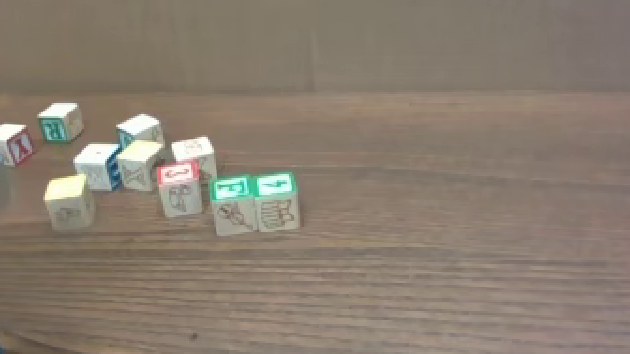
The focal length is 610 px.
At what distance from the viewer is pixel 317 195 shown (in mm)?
469

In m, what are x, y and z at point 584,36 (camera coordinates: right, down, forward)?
(0.233, -0.124, 0.575)

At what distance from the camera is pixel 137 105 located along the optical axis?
25.91 inches

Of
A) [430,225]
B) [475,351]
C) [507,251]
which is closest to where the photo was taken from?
[475,351]

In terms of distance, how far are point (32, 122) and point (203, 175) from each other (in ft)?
0.943

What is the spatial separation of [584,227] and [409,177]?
12.4 centimetres

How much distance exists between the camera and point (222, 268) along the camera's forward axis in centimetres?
40.0

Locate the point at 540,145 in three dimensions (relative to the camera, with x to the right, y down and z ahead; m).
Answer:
(0.176, -0.025, 0.515)

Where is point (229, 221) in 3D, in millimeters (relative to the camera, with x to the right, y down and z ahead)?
(-61, 32, 427)

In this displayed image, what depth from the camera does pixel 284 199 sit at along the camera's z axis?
0.421 m

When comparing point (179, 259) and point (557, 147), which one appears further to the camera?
point (557, 147)

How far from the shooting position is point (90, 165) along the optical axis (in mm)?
483

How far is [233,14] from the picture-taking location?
24.66 inches

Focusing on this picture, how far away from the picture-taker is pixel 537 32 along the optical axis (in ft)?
1.905

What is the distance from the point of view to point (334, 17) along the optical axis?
60.8 cm

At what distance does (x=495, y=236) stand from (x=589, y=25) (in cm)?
26.1

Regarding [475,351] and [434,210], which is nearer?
[475,351]

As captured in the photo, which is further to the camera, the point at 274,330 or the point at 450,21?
the point at 450,21

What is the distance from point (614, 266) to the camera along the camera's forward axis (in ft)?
1.255

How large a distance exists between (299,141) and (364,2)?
0.155 m

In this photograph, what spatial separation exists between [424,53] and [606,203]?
0.236 m

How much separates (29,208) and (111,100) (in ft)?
0.748

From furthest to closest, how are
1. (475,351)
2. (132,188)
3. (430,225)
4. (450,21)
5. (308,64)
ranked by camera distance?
1. (308,64)
2. (450,21)
3. (132,188)
4. (430,225)
5. (475,351)
